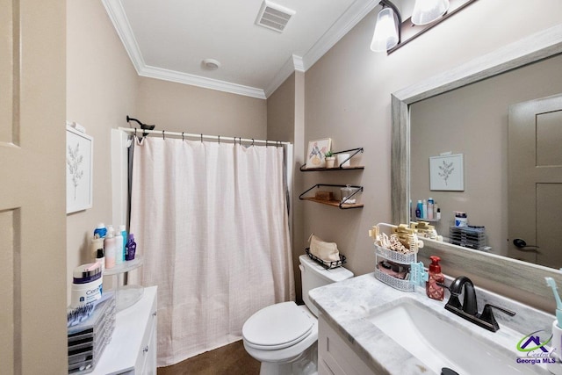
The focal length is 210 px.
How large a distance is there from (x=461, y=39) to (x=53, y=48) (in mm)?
1358

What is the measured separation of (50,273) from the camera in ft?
1.53

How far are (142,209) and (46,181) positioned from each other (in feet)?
3.89

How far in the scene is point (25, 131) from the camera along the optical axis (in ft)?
1.37

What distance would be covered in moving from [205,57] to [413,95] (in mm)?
1733

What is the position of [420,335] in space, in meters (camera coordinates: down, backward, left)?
(0.59, -0.82, -0.56)

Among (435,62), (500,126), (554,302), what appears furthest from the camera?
(435,62)

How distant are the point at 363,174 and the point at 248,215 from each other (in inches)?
39.5

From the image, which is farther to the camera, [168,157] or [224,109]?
[224,109]

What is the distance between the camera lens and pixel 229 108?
2373 millimetres

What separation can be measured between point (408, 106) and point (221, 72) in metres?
1.80

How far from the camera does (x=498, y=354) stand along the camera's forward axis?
62cm

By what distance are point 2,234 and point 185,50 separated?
1.90 meters

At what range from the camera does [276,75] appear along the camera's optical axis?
2.13m

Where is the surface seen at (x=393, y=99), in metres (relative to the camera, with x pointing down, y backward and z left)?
(-0.47, -1.10, -0.60)

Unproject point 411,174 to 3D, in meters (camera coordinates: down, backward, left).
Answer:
(-0.07, -1.04, -0.66)

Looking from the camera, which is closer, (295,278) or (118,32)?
(118,32)

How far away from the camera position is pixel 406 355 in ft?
1.92

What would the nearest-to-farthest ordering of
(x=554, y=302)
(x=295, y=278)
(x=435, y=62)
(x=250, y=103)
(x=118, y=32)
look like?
1. (x=554, y=302)
2. (x=435, y=62)
3. (x=118, y=32)
4. (x=295, y=278)
5. (x=250, y=103)

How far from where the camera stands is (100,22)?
3.82ft

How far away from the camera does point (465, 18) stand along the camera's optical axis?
83 cm

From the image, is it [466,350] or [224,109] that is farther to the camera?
[224,109]

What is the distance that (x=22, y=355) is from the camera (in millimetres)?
393
